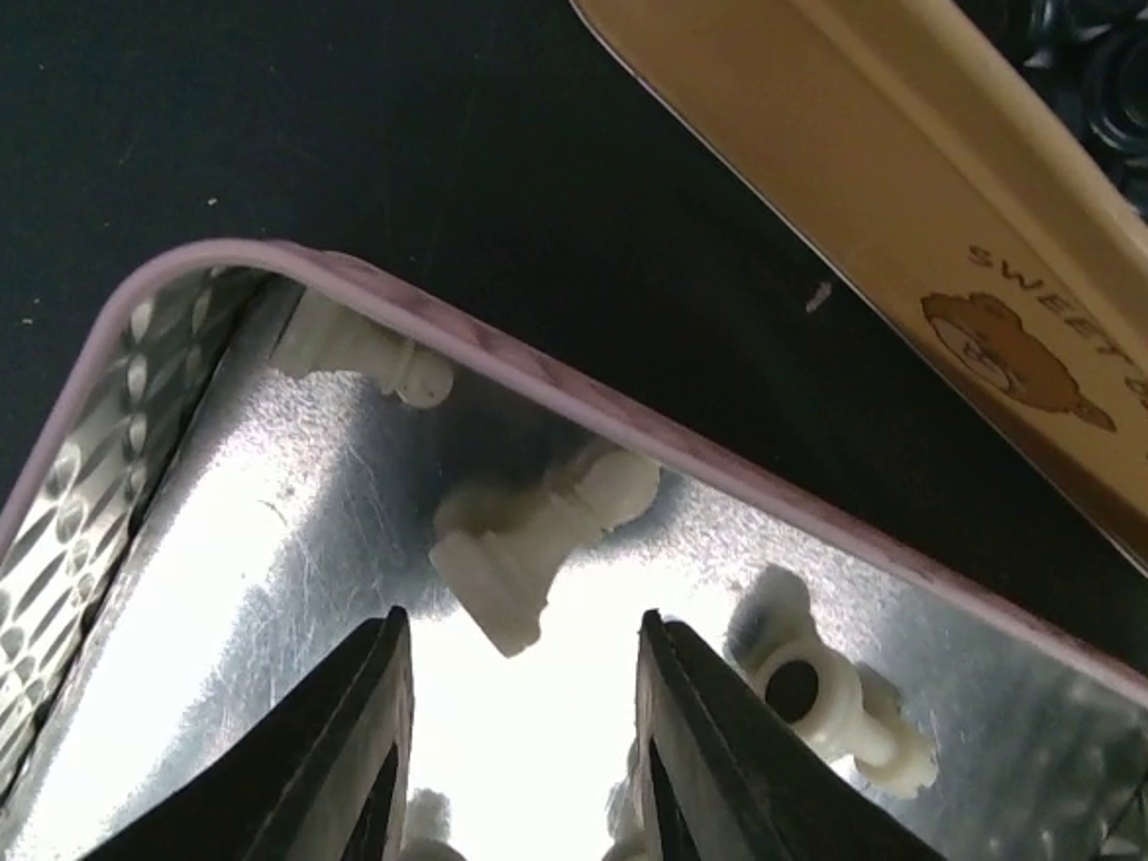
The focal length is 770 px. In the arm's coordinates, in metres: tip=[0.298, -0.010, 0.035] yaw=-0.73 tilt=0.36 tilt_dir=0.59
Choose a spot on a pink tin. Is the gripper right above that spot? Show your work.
Pink tin: pixel (69, 508)
Going straight down, the gripper lands at: (517, 611)
Gap right in the picture ≈ -0.050 m
Gap up in the picture ≈ 0.022 m
Picture right, in the arm's axes = (cos(yaw), sin(yaw)) = (cos(-0.73), sin(-0.73)) = (0.745, -0.667)
Picture up, in the arm's axes = (-sin(yaw), cos(yaw)) = (0.667, 0.745)
Move = gap right * picture right + gap up * picture up = -0.050 * (0.745, -0.667) + 0.022 * (0.667, 0.745) = (-0.023, 0.050) m
Target = tip + move = (0.298, -0.010) + (-0.023, 0.050) = (0.275, 0.040) m
Length of the move = sqrt((-0.023)^2 + 0.050^2) = 0.055 m
Lined up (within 0.02 m)? 0.055 >= 0.02, so no
